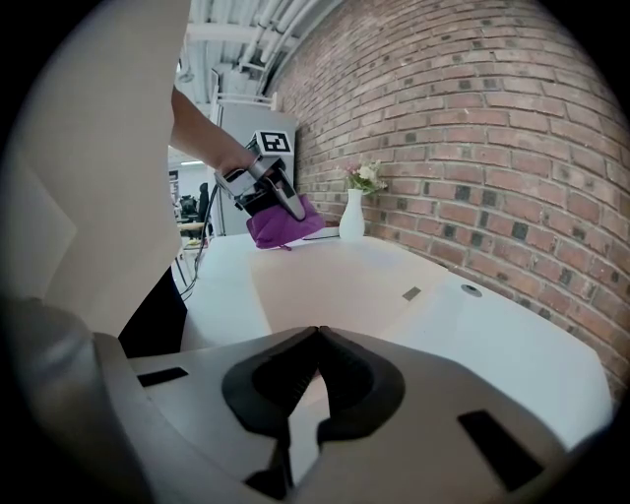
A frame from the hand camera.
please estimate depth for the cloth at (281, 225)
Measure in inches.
11.8
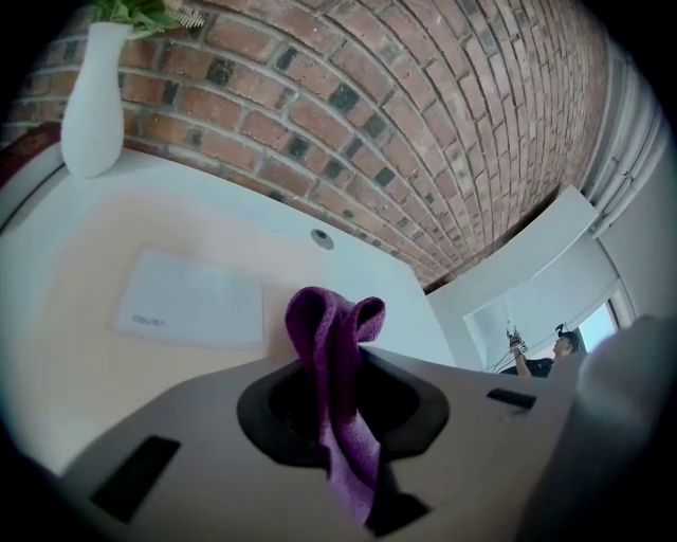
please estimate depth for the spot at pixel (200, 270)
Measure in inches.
6.0
